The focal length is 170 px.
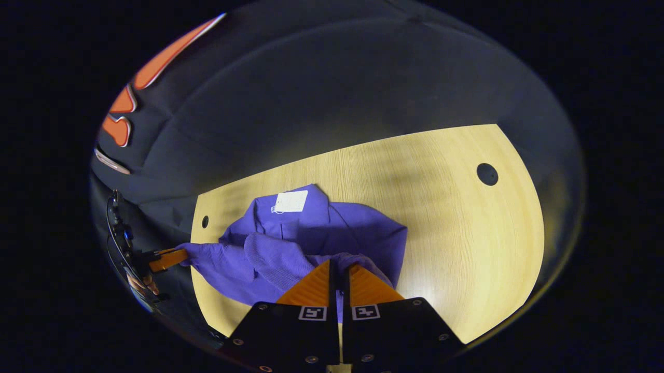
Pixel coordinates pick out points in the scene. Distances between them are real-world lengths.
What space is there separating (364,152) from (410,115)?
0.140 meters

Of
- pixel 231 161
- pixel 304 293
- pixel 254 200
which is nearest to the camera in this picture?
pixel 304 293

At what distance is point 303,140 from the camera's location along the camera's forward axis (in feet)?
1.016

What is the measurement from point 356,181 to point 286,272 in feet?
0.788

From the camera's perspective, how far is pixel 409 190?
0.935 feet

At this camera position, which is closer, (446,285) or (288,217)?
(446,285)

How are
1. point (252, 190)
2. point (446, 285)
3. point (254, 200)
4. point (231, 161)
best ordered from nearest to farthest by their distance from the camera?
1. point (446, 285)
2. point (231, 161)
3. point (254, 200)
4. point (252, 190)

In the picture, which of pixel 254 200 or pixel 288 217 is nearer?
pixel 288 217

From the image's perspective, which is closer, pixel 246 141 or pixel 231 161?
pixel 246 141

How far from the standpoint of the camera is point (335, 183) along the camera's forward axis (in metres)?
0.348

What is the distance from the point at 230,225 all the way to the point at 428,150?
1.770 feet

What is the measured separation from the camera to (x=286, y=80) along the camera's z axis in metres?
0.154

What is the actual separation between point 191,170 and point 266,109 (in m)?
0.315

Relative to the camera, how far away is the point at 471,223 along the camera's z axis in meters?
0.213

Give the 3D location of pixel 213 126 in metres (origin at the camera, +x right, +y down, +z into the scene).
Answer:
(-0.196, -0.122, 0.201)

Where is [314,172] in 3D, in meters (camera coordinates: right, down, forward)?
(-0.043, -0.049, 0.381)

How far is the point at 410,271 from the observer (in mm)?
222

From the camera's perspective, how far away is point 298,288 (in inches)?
3.67

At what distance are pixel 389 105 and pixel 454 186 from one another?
0.667ft

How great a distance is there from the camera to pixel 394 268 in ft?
0.739

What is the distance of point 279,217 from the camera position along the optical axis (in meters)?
0.347

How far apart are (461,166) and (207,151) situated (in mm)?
524

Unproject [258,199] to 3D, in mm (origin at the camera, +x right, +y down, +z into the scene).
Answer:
(-186, 22, 385)
